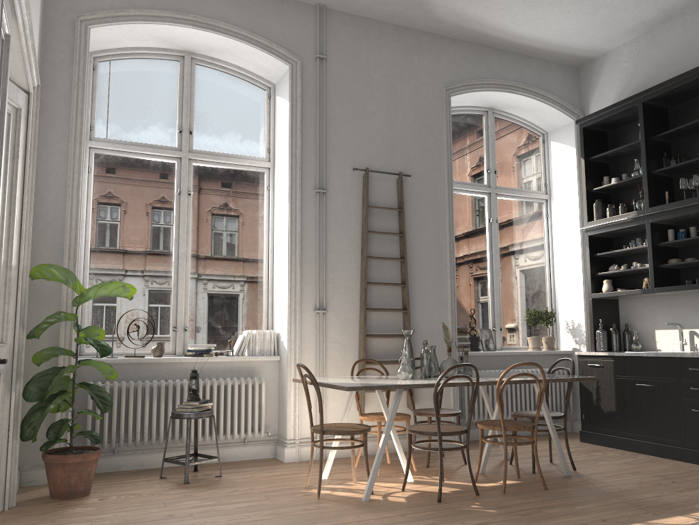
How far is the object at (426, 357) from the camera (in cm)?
490.3
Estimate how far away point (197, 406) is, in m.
4.957
